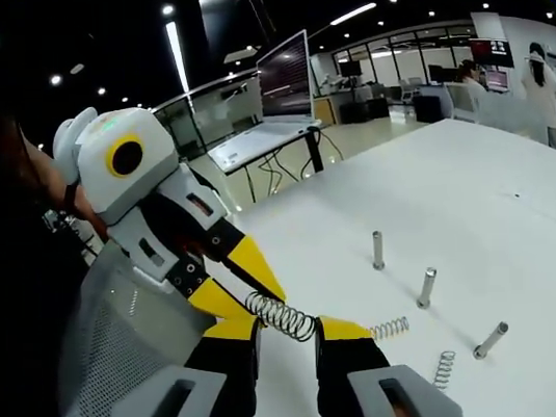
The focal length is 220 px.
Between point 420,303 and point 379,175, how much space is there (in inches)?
14.45

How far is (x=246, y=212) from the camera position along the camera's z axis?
55.3cm

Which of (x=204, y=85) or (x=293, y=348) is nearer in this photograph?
(x=293, y=348)

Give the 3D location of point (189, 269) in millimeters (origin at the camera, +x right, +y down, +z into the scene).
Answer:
(-56, 38, 127)

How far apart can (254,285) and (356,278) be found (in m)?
0.186

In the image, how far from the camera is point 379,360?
59 mm

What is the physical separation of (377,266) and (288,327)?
201 mm

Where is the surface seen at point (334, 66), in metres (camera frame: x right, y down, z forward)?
(1.490, -3.915, 4.966)

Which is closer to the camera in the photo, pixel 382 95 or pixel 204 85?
pixel 382 95

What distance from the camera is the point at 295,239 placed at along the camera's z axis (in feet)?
1.282

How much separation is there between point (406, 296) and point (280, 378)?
0.174m

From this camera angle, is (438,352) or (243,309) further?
(438,352)

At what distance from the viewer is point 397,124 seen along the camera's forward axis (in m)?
3.676

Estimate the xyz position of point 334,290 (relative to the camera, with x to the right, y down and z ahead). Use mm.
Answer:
(73, 107, 267)

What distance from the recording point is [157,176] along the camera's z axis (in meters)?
0.144

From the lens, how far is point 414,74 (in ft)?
13.077

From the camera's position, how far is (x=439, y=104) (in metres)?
2.993

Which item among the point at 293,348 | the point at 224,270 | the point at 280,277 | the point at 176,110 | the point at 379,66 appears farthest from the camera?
the point at 176,110

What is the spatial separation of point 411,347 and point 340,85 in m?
5.711

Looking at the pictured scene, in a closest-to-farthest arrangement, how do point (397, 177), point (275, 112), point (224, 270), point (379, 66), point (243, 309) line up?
point (243, 309) < point (224, 270) < point (397, 177) < point (275, 112) < point (379, 66)

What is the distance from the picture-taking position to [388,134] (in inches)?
126.89

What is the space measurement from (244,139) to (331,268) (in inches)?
18.95

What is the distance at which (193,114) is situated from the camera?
5.302m
